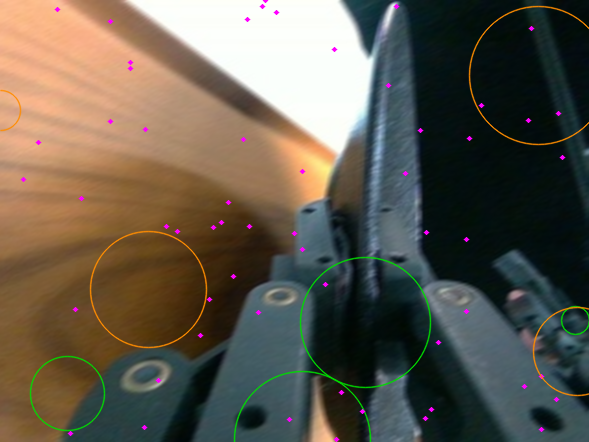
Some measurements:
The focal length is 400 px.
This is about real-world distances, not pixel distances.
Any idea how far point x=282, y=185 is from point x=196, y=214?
9.1 cm
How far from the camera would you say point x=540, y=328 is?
The camera is 34.3 cm from point x=540, y=328.
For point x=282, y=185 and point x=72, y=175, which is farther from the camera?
That would be point x=282, y=185.
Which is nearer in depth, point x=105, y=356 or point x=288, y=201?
Point x=105, y=356, I think.
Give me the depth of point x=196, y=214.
That's 17.9 cm.
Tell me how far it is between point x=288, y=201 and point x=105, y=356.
Approximately 15.7 cm.
